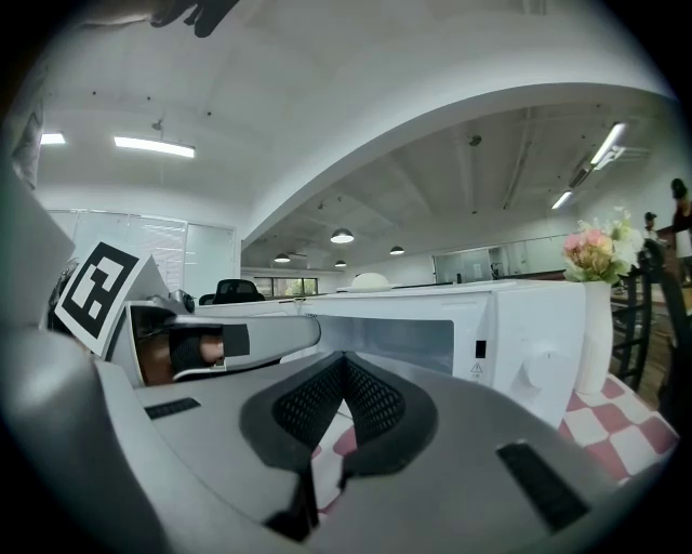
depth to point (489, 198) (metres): 3.16
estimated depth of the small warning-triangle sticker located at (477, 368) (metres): 0.15
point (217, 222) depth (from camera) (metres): 2.50
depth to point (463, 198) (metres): 3.38
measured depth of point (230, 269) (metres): 2.68
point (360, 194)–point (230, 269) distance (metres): 3.15
